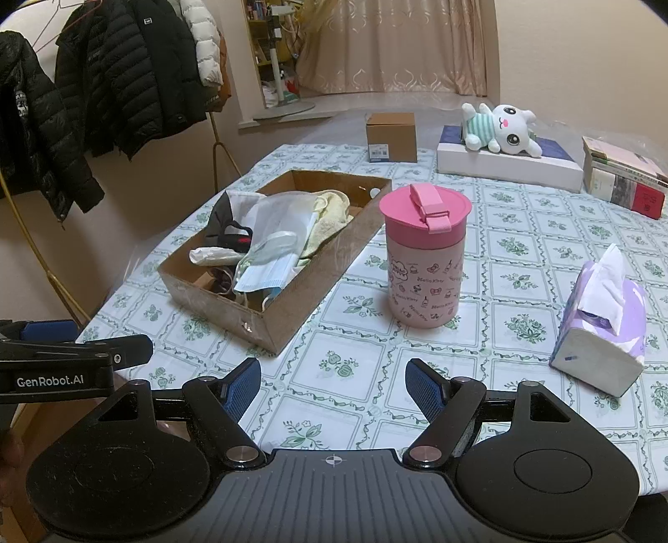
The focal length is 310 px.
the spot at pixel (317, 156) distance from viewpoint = 819 mm
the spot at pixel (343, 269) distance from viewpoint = 421 mm
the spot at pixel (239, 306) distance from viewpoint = 308 mm
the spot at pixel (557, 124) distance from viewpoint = 1014 mm
